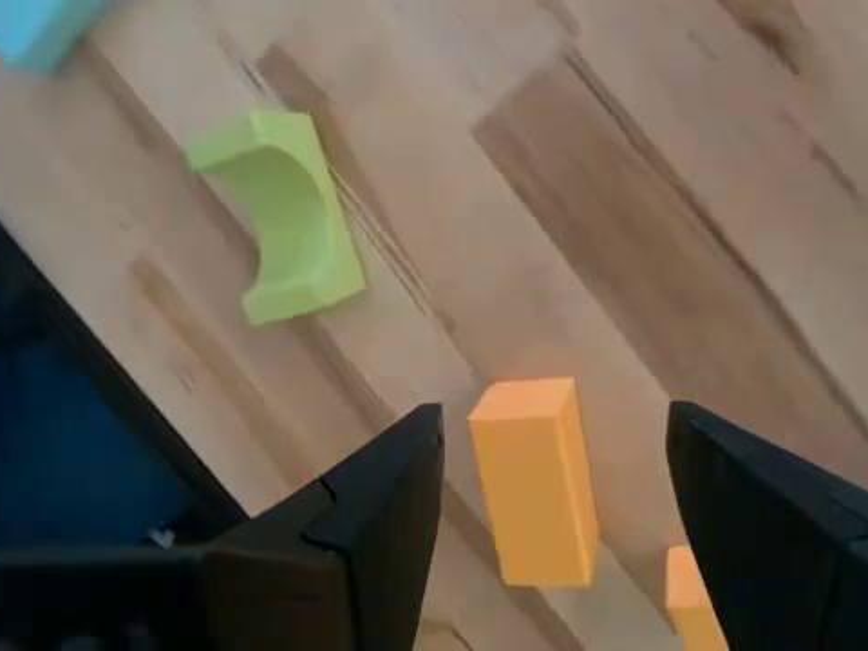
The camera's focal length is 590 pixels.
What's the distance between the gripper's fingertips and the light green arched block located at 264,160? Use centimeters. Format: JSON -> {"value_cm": 13}
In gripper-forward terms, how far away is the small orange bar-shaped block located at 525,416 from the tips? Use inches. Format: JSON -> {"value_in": 2}
